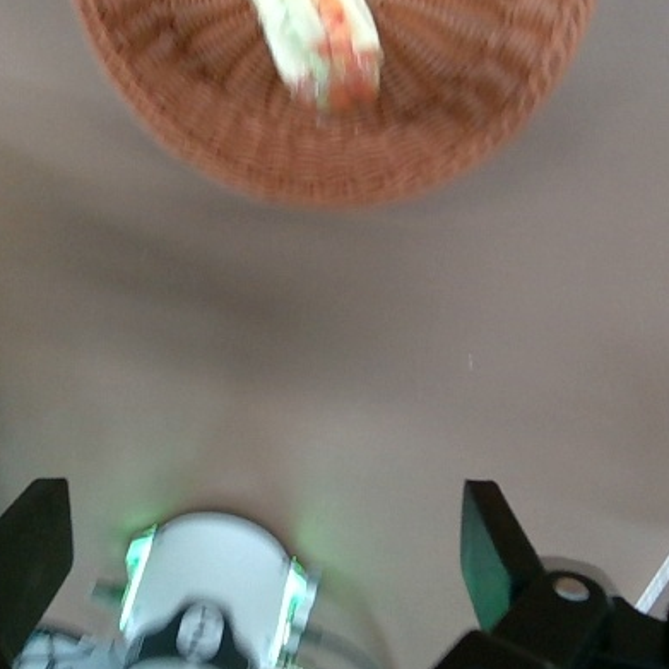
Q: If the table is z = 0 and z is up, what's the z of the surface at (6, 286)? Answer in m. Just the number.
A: 0.000
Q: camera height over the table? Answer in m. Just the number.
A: 0.449
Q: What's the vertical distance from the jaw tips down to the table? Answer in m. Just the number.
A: 0.334
